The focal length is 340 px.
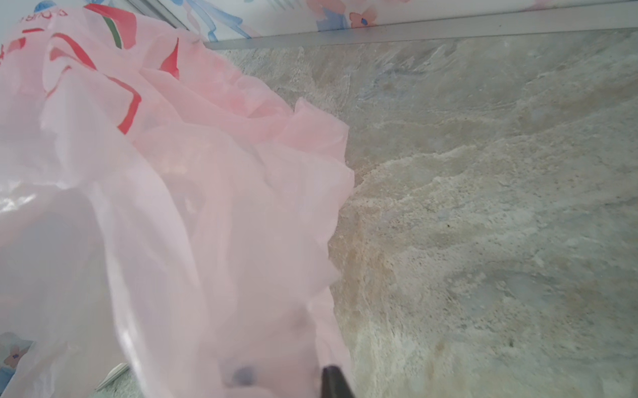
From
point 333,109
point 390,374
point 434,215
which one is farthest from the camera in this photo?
point 333,109

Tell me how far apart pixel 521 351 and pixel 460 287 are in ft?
0.133

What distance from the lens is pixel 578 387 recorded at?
0.553 ft

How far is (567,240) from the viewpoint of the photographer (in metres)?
0.192

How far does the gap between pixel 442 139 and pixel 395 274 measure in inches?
3.87

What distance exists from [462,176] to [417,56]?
0.119 meters

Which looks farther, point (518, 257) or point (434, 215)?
point (434, 215)

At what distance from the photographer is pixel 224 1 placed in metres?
0.477

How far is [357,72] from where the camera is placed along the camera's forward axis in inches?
13.18

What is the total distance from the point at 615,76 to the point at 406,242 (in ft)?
0.485

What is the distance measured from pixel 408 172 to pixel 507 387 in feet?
0.447

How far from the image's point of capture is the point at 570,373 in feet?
0.563

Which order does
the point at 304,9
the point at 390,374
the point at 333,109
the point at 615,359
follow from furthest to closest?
the point at 304,9 > the point at 333,109 > the point at 390,374 > the point at 615,359

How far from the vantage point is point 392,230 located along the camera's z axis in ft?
0.821

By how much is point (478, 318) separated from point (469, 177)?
0.084 metres

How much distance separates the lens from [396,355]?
216mm

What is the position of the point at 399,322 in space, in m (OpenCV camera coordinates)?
(0.049, 0.074, 0.223)

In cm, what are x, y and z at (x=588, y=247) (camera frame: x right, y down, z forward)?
(13.5, 2.3, 18.6)

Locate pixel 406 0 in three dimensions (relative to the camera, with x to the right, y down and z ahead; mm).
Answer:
(80, -175, 324)

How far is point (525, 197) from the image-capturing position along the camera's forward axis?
21.1cm

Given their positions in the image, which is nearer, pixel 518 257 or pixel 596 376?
pixel 596 376

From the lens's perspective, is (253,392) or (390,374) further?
(390,374)

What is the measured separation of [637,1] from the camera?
0.747 feet
